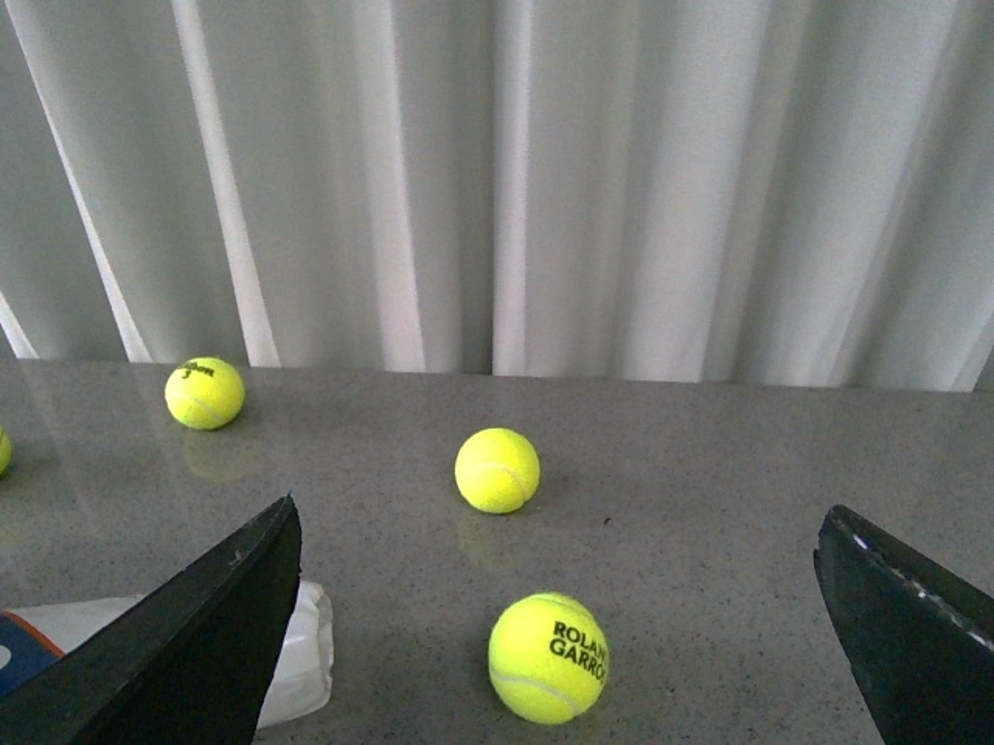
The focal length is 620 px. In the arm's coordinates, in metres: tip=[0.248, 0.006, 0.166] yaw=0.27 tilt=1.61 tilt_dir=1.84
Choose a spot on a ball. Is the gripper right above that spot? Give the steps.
Ball: at (550, 658)
Spot straight below the gripper: below the picture
Gap right in the picture ≈ 0.015 m
Gap up in the picture ≈ 0.144 m
Picture right, in the arm's axes = (cos(yaw), sin(yaw)) = (cos(0.27), sin(0.27)) = (0.964, 0.267)
Picture up, in the arm's axes = (-sin(yaw), cos(yaw)) = (-0.267, 0.964)
Move = gap right * picture right + gap up * picture up = 0.015 * (0.964, 0.267) + 0.144 * (-0.267, 0.964) = (-0.024, 0.143) m
New position = tip + move = (0.248, 0.006) + (-0.024, 0.143) = (0.224, 0.149) m
Length of the move = sqrt((-0.024)^2 + 0.143^2) = 0.145 m
Lined up (within 0.02 m)? 0.145 >= 0.02, so no
